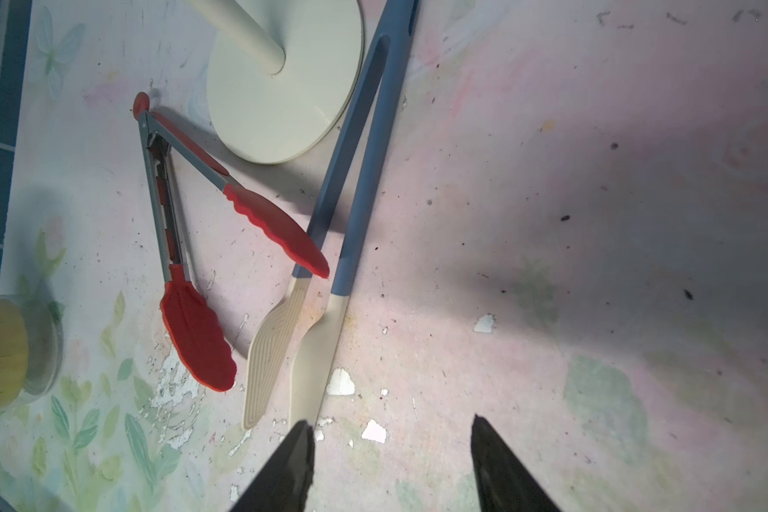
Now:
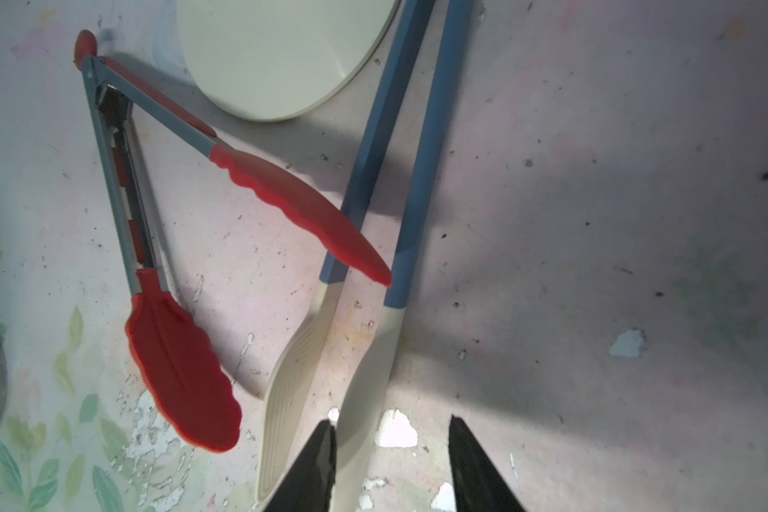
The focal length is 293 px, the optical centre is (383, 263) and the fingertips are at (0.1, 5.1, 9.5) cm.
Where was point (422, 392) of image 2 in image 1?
[358, 355]
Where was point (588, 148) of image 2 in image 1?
[465, 195]
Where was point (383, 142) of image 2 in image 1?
[339, 183]
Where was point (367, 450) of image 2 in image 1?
[321, 397]
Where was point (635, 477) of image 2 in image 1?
[487, 413]
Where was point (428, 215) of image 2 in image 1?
[367, 234]
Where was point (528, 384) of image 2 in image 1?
[425, 350]
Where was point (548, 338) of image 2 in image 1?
[438, 319]
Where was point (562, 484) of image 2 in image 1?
[444, 419]
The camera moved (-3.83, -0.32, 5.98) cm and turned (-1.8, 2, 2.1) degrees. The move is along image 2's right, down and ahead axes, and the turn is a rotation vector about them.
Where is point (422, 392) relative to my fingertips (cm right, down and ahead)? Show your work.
Match in image 1: (358, 355)
Lens distortion: small
With the camera's turn undone = (358, 355) rotated by (1.8, -2, -2.1) degrees = (351, 346)
Shift in x = 351 - 422 = -71 px
Pixels from centre = 351 - 383 = -32 px
Depth = (focal length · move right - pixels from centre · move ahead) / shift = (293 · (-3.83) - (-32) · 5.98) / (-71) = (-1122.19 - (-191.36)) / (-71) = -930.83 / (-71) = 13.1 cm
Right of the camera ≈ 1.7 cm
Down from the camera ≈ 5.3 cm
Offset = (right, down, depth) - fingertips = (1.7, 5.3, 13.1) - (0.1, 5.1, 9.5) = (1.6, 0.2, 3.6) cm
Between the fingers? no
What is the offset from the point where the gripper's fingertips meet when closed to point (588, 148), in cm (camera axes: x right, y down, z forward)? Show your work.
Match in image 1: (465, 195)
Lens distortion: small
With the camera's turn undone = (465, 195) rotated by (1.8, -2, -2.1) degrees = (452, 183)
Shift in x = 452 - 588 = -136 px
Pixels from centre = 452 - 383 = 69 px
Depth = (focal length · move right - pixels from centre · move ahead) / shift = (293 · (-3.83) - 69 · 5.98) / (-136) = (-1122.19 - 412.62) / (-136) = -1534.81 / (-136) = 11.3 cm
Right of the camera ≈ 8.0 cm
Down from the camera ≈ -4.1 cm
Offset = (right, down, depth) - fingertips = (8.0, -4.1, 11.3) - (0.1, 5.1, 9.5) = (7.9, -9.2, 1.8) cm
Between the fingers? no
